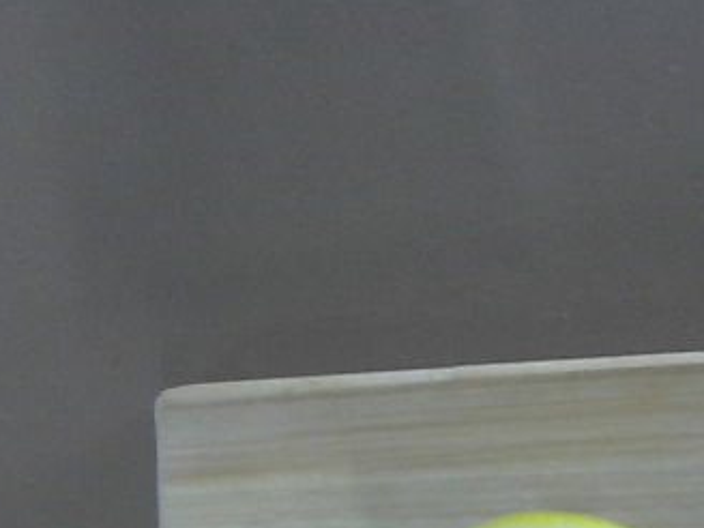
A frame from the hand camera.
Operator: The spot at (481, 97): less than 30 cm from camera? Write 1 for yes and 0 for no.
Robot: 1
Operator: The spot at (260, 241): less than 60 cm from camera? Write 1 for yes and 0 for no.
Robot: 1
Operator: The spot at (116, 413): less than 59 cm from camera? Write 1 for yes and 0 for no.
Robot: 1
Operator: The spot at (99, 499): less than 10 cm from camera? Write 1 for yes and 0 for no.
Robot: 0
